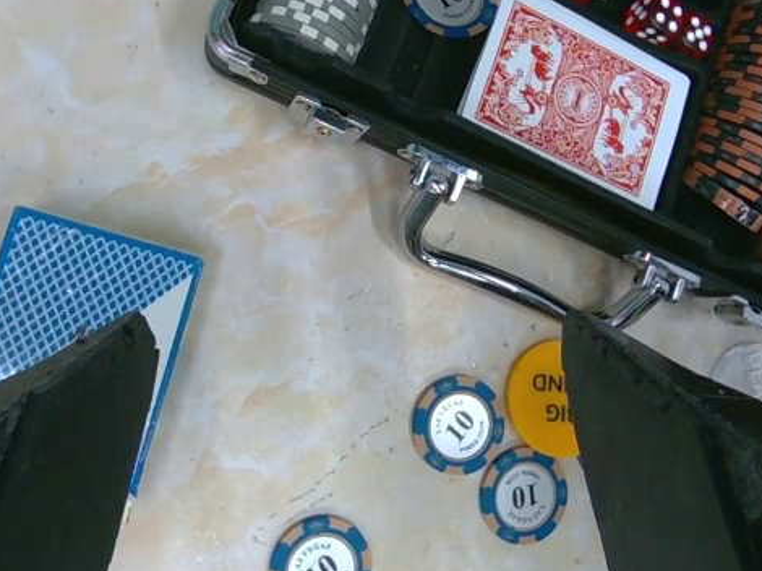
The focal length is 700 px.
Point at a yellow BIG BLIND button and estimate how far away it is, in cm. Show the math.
Pixel: (539, 403)
Edges: (529, 349), (547, 453)
Size in pixels = √((547 − 529)² + (453 − 349)²) = 106 px
Actual size ≈ 4.3 cm
Distance from the camera = focal length × actual size / size in pixels = 700 × 4.3 / 106 = 28.4 cm
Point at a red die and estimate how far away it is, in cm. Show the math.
Pixel: (652, 21)
Edges: (629, 6), (684, 28)
Size in pixels = √((684 − 629)² + (28 − 6)²) = 59 px
Actual size ≈ 2.5 cm
Distance from the camera = focal length × actual size / size in pixels = 700 × 2.5 / 59 = 29.7 cm
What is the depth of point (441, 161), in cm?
25.9
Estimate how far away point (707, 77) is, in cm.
30.5
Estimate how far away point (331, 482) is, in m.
0.271
